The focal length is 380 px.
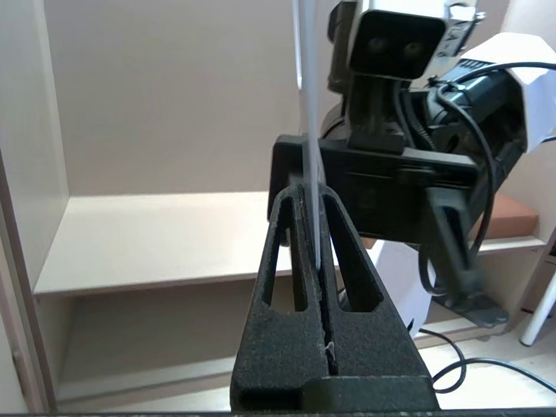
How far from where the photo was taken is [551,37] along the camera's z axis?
118.7cm

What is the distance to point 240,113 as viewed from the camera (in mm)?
1198

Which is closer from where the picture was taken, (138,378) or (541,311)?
(138,378)

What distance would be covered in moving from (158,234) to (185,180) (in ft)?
0.898

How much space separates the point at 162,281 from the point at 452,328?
1.020m

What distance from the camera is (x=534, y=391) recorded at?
3.843ft

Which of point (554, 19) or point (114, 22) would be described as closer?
point (114, 22)

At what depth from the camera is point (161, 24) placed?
1019mm

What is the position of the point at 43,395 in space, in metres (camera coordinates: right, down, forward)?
(-0.534, 0.426, 0.836)

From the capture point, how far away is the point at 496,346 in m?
1.330

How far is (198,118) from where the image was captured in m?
1.162

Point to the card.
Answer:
[309,86]

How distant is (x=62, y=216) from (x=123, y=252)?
0.255 meters

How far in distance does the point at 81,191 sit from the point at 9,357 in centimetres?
56.2

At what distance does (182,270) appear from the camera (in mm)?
901

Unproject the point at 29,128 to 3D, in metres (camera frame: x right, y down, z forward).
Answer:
(-0.524, -0.168, 0.783)

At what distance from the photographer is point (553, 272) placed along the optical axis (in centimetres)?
131.8
